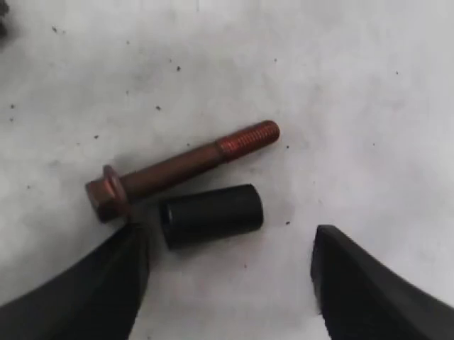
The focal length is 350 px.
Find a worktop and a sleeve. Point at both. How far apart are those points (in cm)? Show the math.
Worktop: pixel (355, 85), depth ~ 16.6 cm
Sleeve: pixel (211, 214), depth ~ 12.1 cm
Difference across the image ~ 8.5 cm
Depth difference = 16.6 - 12.1 = 4.5 cm
Total distance = sqrt(difference across the image**2 + depth difference**2) = sqrt(8.5**2 + 4.5**2) = 9.6 cm
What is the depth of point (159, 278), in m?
0.13
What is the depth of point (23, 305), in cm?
6.8
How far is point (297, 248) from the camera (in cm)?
15.2
